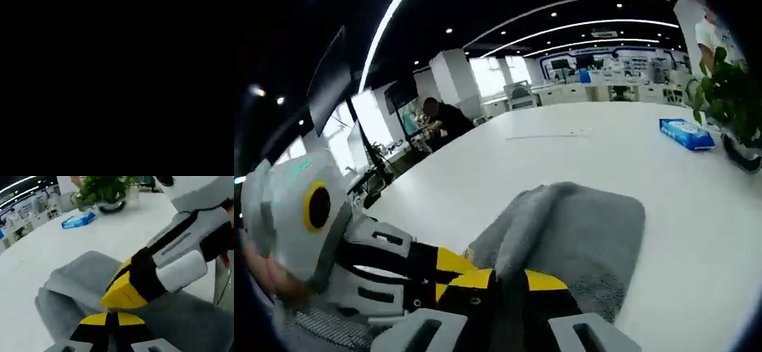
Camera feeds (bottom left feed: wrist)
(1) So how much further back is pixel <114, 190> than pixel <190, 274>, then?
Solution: 16.4 inches
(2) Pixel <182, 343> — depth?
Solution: 4.1 inches
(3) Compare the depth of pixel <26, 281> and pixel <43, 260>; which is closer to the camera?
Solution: pixel <26, 281>
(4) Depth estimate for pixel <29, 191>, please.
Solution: 135.2 inches
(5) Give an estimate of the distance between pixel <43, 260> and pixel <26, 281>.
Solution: 3.8 inches
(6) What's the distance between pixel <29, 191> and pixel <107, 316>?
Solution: 255.9 inches
